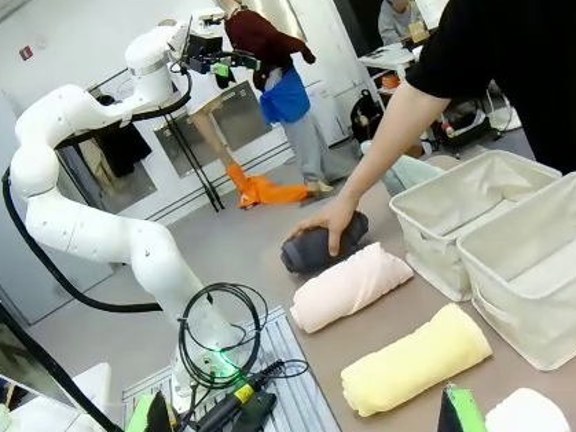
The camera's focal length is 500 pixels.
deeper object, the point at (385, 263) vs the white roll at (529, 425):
point at (385, 263)
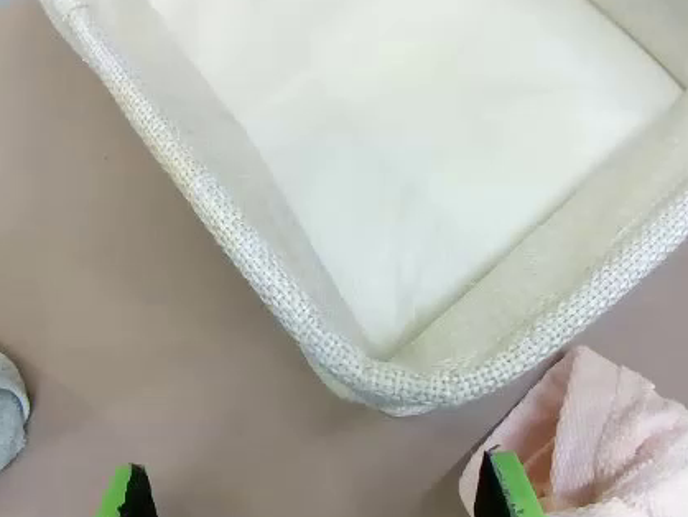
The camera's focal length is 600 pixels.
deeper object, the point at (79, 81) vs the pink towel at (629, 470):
point at (79, 81)
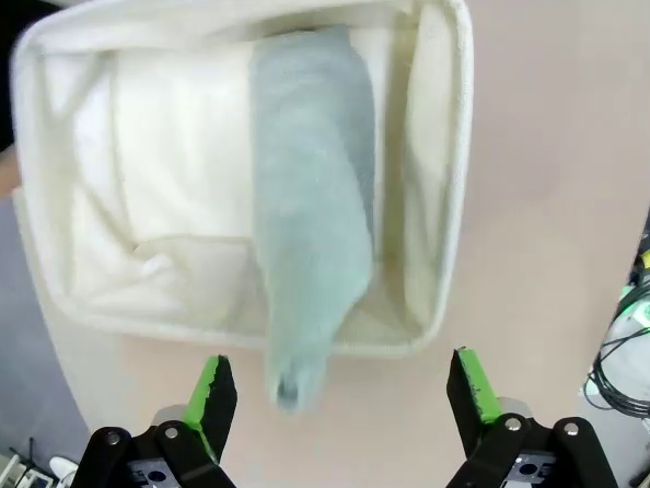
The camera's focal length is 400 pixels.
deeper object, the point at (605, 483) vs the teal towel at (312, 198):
teal towel at (312, 198)
